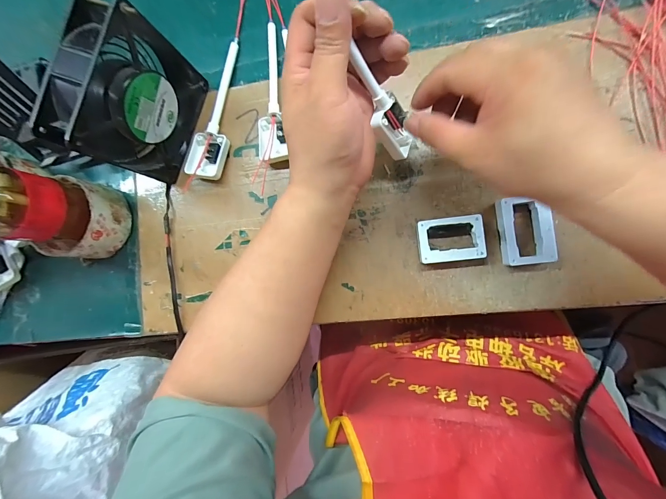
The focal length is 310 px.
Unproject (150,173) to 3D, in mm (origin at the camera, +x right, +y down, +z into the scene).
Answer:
(-181, -75, 304)

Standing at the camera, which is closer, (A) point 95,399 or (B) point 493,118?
(B) point 493,118

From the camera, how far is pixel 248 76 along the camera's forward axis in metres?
0.343

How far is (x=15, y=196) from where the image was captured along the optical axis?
25.1 cm

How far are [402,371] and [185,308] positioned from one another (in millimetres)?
255

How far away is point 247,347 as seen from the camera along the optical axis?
244 mm

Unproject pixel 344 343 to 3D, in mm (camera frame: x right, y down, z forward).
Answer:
(17, 136, 445)

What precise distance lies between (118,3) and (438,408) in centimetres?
41.2

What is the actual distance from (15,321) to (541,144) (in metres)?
0.547

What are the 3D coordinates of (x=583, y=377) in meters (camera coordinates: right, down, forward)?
(0.281, 0.143, 0.344)

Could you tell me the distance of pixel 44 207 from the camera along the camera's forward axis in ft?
0.871

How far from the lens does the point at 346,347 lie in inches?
17.45

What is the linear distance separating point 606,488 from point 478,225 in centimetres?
22.6

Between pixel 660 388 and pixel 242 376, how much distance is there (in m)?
0.727

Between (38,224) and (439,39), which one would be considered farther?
(439,39)

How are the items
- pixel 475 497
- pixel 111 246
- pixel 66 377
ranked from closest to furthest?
1. pixel 475 497
2. pixel 111 246
3. pixel 66 377

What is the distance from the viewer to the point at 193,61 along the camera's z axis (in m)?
0.346

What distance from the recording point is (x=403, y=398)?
30.9cm

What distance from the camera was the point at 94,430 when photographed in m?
0.293

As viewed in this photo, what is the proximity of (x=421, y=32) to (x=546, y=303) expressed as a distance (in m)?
0.288

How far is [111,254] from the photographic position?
349mm

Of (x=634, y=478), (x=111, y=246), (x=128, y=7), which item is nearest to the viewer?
(x=128, y=7)

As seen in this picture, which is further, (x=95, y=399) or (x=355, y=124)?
(x=95, y=399)
